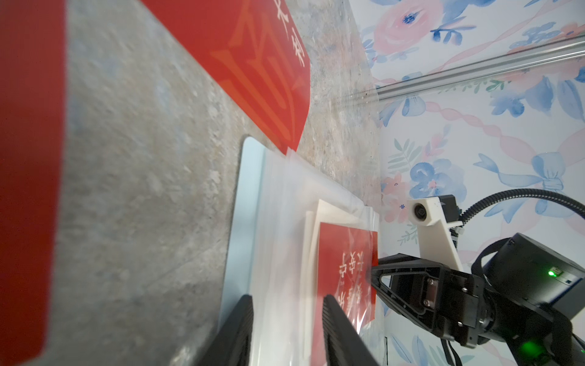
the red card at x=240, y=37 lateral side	left
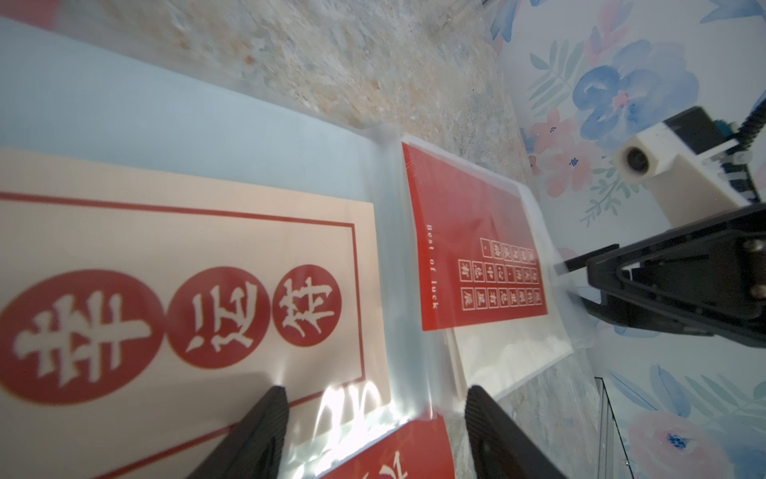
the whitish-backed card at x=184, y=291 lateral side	left
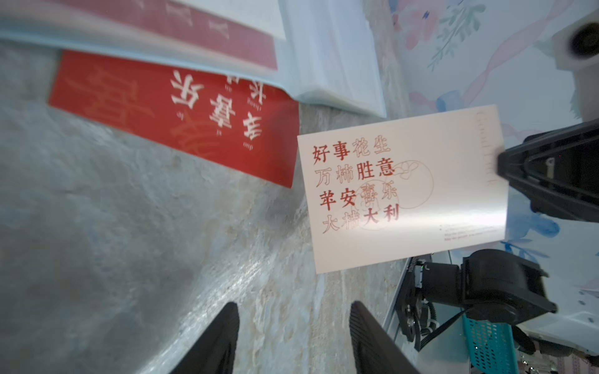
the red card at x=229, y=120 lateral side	left
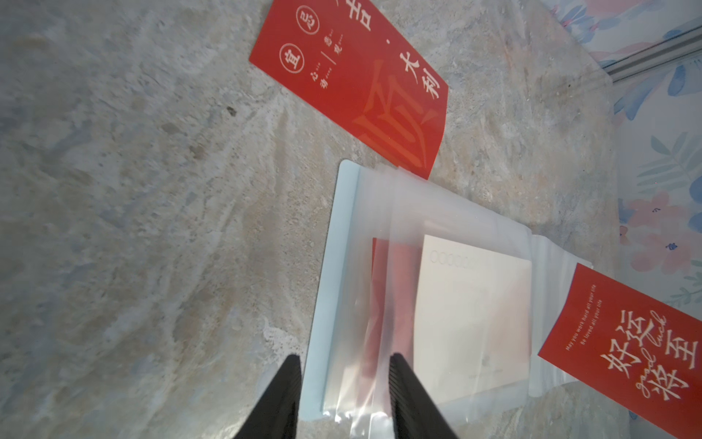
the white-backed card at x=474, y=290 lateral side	right
